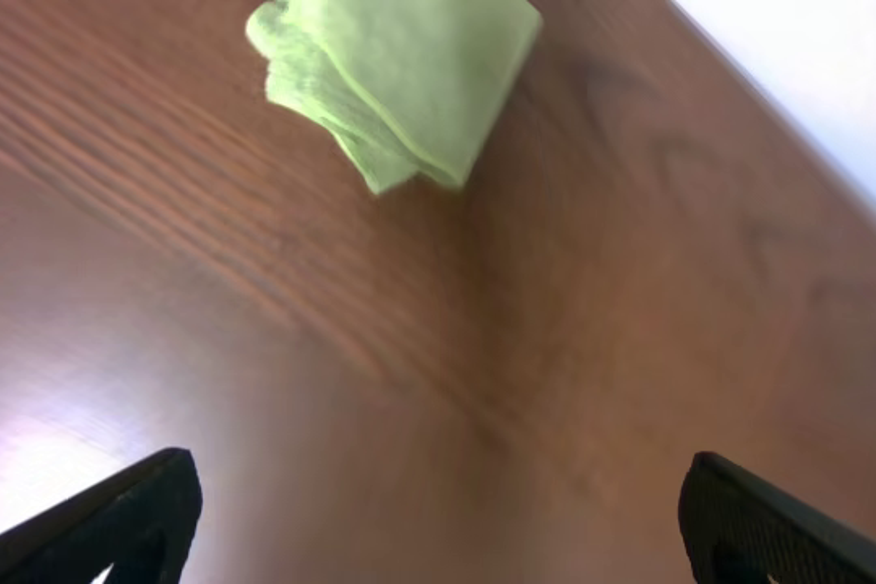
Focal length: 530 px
The hand-frame displacement from the fingertips to the cloth seen at (393, 70) is 1 inch to the left, 2 inches up and 9 inches forward.
